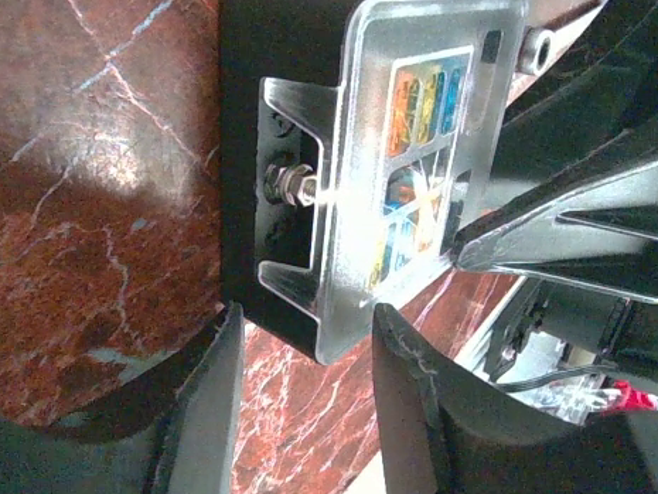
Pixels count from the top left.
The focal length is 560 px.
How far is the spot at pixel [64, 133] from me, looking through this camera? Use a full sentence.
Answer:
Looking through the camera, the spot at pixel [64, 133] is about 3.8 in away.
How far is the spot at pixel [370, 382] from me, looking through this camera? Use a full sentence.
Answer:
Looking through the camera, the spot at pixel [370, 382] is about 10.3 in away.
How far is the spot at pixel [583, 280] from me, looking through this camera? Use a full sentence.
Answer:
Looking through the camera, the spot at pixel [583, 280] is about 7.4 in away.
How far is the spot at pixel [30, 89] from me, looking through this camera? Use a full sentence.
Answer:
Looking through the camera, the spot at pixel [30, 89] is about 3.5 in away.
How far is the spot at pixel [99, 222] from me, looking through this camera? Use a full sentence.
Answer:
Looking through the camera, the spot at pixel [99, 222] is about 4.3 in away.
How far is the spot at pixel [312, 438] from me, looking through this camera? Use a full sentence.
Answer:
Looking through the camera, the spot at pixel [312, 438] is about 9.1 in away.
